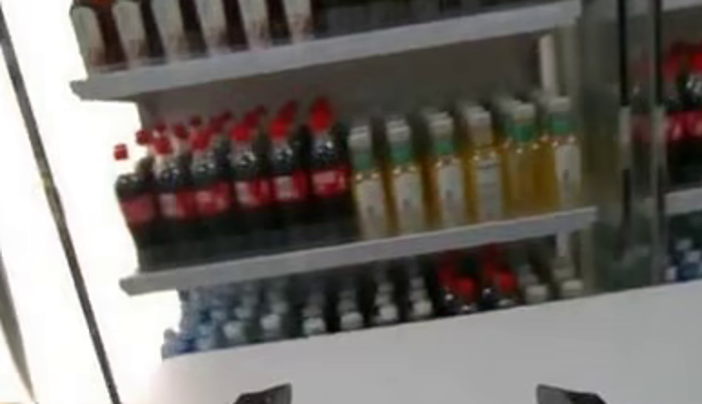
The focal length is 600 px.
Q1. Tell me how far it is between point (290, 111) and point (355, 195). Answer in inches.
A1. Approximately 9.8in.

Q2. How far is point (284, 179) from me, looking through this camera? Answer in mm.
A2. That's 1090mm.

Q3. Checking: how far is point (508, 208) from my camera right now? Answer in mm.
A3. The camera is 1104mm from point (508, 208).

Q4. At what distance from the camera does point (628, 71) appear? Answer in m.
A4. Depth: 0.932m.

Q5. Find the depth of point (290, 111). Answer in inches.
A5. Somewhere near 48.4in.

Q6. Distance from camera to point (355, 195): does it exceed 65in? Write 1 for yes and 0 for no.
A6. 0

